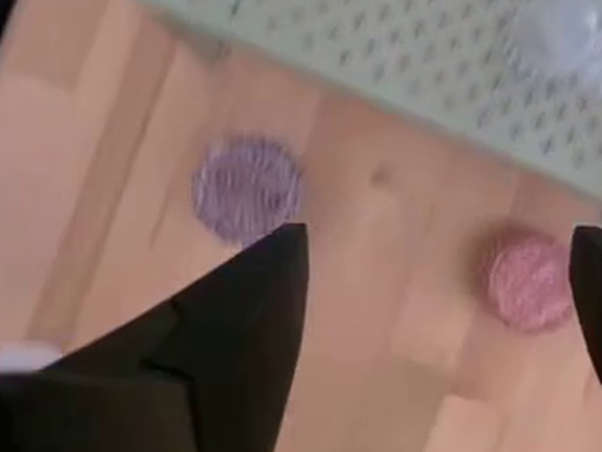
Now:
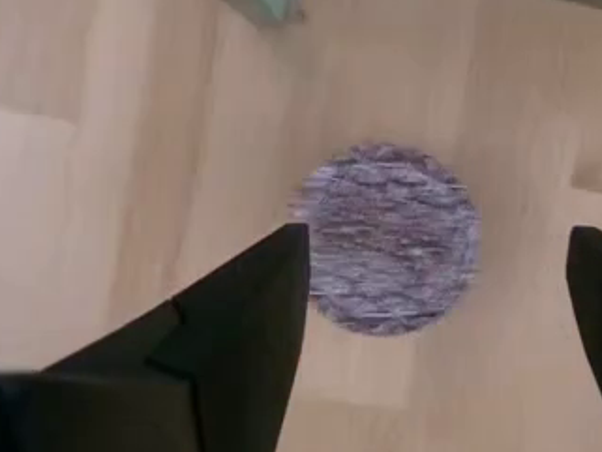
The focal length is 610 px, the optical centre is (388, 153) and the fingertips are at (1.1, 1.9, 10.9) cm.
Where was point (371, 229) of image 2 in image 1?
[244, 185]
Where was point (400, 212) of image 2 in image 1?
[261, 178]
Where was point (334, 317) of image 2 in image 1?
[214, 229]
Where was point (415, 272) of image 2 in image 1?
[264, 210]
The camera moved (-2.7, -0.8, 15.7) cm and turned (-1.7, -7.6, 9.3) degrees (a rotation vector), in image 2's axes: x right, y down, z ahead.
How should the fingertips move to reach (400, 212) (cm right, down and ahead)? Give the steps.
In image 1: (261, 178)
Lens distortion: small
Without the rotation = (261, 178) rotated by (1.7, 7.6, -9.3) degrees = (347, 173)
Parallax in x = 347 - 400 = -53 px
Pixels from centre = 347 - 388 = -41 px
Depth = (focal length · move right - pixels from centre · move ahead) / parallax = (610 · (-2.7) - (-41) · 15.7) / (-53) = (-1647 - (-643.7)) / (-53) = -1003.3 / (-53) = 18.9 cm
Right of the camera = (x - centre x) · depth / focal length = (400 - 388) · 18.9 / 610 = 0.4 cm
Down from the camera = (y - centre y) · depth / focal length = (212 - 153) · 18.9 / 610 = 1.8 cm
Offset = (right, down, depth) - fingertips = (0.4, 1.8, 18.9) - (1.1, 1.9, 10.9) = (-0.7, -0.1, 8.0) cm
Between the fingers? no
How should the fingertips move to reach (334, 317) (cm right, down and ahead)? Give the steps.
In image 1: (214, 229)
Lens distortion: small
Without the rotation = (214, 229) rotated by (1.7, 7.6, -9.3) degrees = (311, 229)
Parallax in y = 229 - 317 = -88 px
Pixels from centre = 229 - 153 = 76 px
Depth = (focal length · move down - pixels from centre · move ahead) / parallax = (610 · (-0.8) - 76 · 15.7) / (-88) = (-488 - 1193.2) / (-88) = -1681.2 / (-88) = 19.1 cm
Right of the camera = (x - centre x) · depth / focal length = (334 - 388) · 19.1 / 610 = -1.7 cm
Down from the camera = (y - centre y) · depth / focal length = (317 - 153) · 19.1 / 610 = 5.1 cm
Offset = (right, down, depth) - fingertips = (-1.7, 5.1, 19.1) - (1.1, 1.9, 10.9) = (-2.8, 3.2, 8.2) cm
Between the fingers? no
